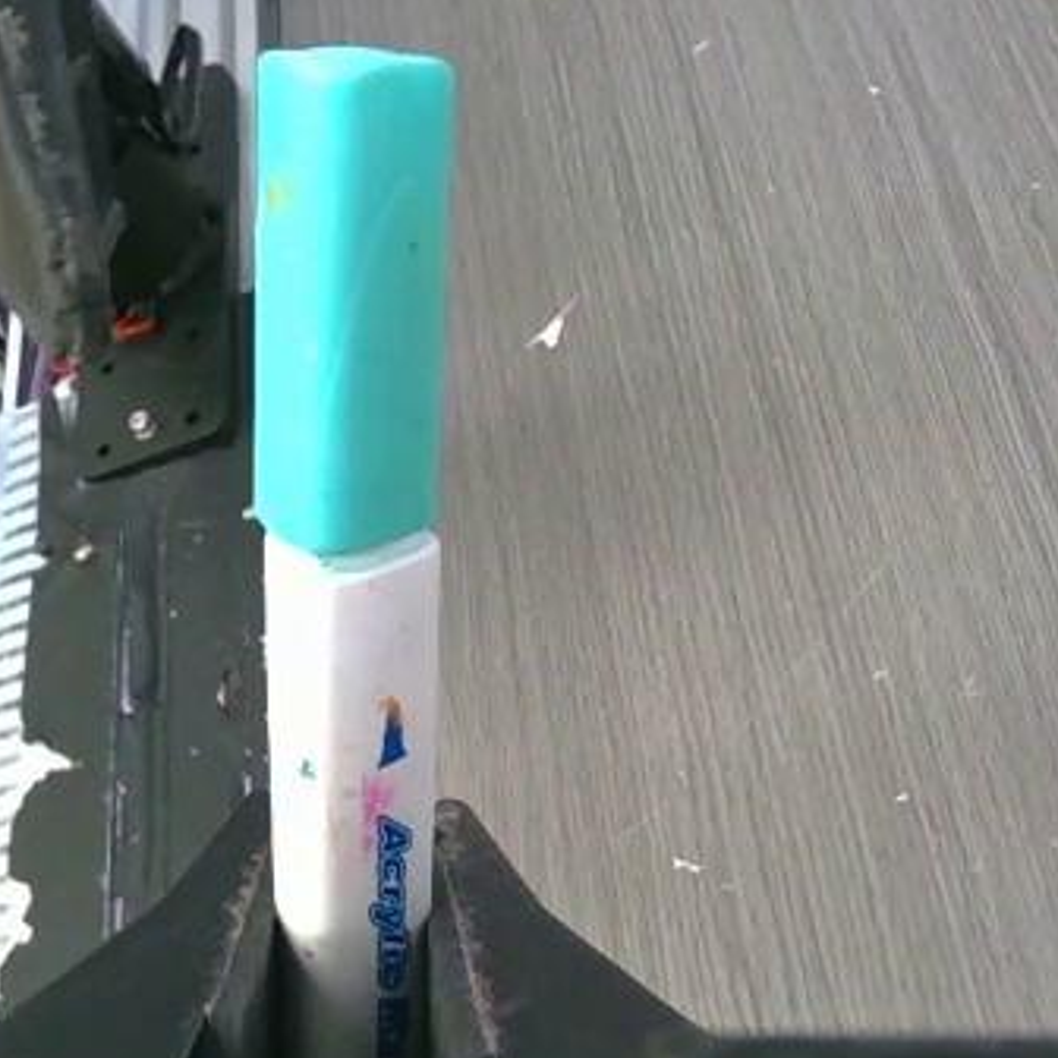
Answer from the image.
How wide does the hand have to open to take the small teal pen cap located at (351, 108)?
I'd put it at 12 millimeters.
